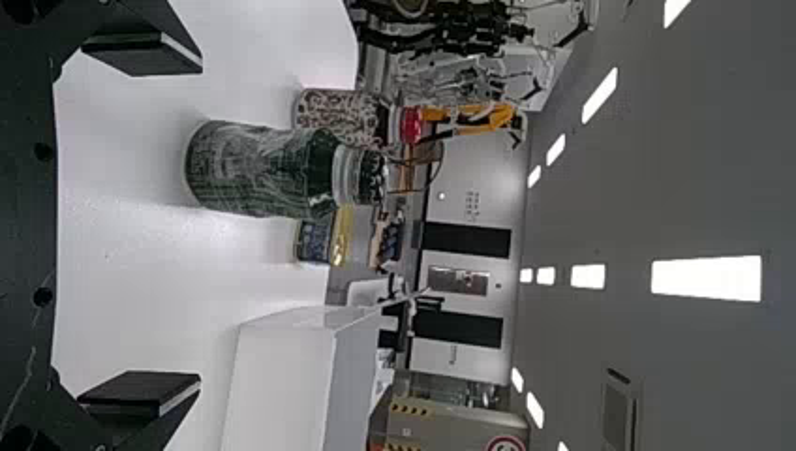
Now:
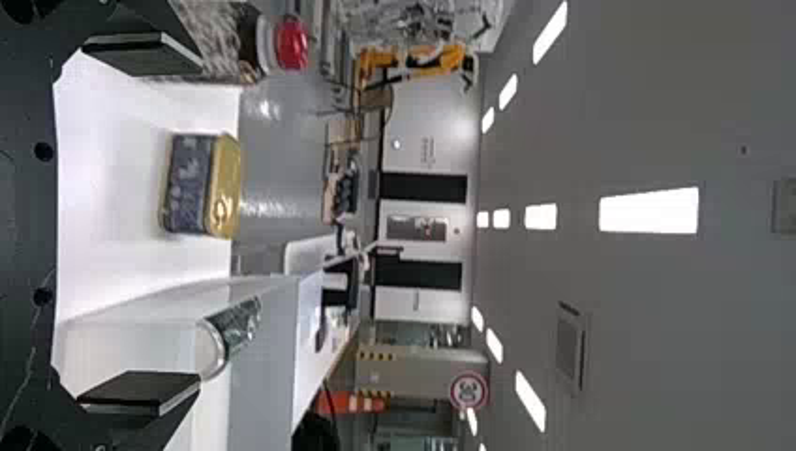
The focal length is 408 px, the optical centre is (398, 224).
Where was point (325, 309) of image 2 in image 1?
[378, 349]
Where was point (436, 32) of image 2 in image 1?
[488, 93]
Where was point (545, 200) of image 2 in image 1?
[593, 260]
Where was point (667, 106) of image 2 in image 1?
[723, 170]
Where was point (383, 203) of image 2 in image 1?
[425, 253]
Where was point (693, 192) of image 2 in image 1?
[755, 261]
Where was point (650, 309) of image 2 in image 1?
[710, 381]
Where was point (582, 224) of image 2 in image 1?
[633, 286]
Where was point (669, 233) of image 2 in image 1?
[730, 301]
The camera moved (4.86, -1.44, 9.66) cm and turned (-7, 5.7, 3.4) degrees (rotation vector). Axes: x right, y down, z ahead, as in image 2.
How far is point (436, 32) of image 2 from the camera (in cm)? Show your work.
Match in image 1: (488, 93)
Lens distortion: small
With the camera's turn undone = (488, 93) rotated by (7, -5.7, -3.4) degrees = (440, 34)
Shift in x = 440 - 436 = 4 px, too small to triangulate
Depth by eye ≈ 386.8 cm
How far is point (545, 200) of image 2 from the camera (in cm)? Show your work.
Match in image 1: (593, 260)
Lens distortion: small
With the camera's turn undone = (593, 260) rotated by (7, -5.7, -3.4) degrees = (545, 200)
Shift in x = 545 - 545 = 0 px, too small to triangulate
Depth by eye ≈ 529.0 cm
